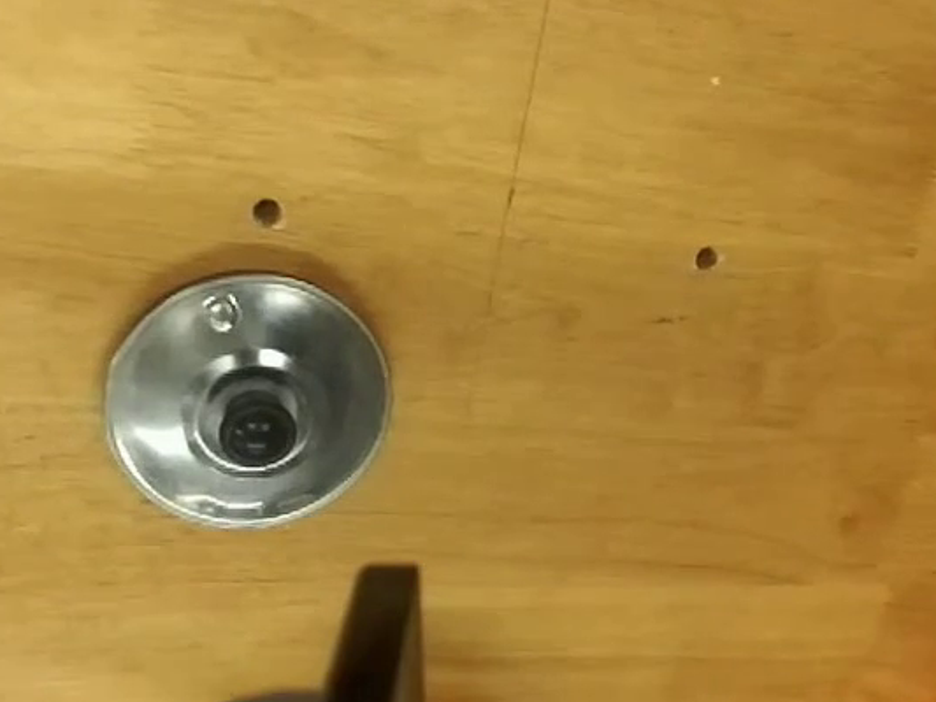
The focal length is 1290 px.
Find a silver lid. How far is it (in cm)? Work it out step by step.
Location: (246, 397)
Edge pixels: (104, 400), (388, 400)
Size in the image = 388 - 104 = 284 px
Real size ~ 9.3 cm
Depth = focal length * real size / size in the image = 1290 * 9.3 / 284 = 42.2 cm
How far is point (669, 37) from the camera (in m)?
0.427
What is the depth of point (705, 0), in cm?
42.5
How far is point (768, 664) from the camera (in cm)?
58.7
